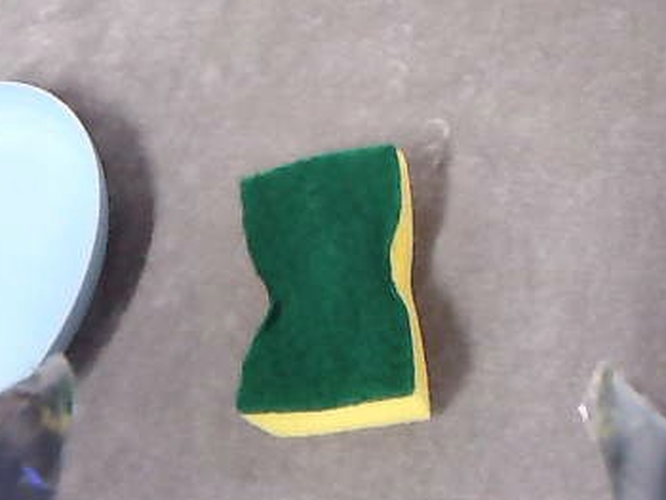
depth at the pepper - no pepper in view
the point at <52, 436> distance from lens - 0.121m
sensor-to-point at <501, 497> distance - 0.293m
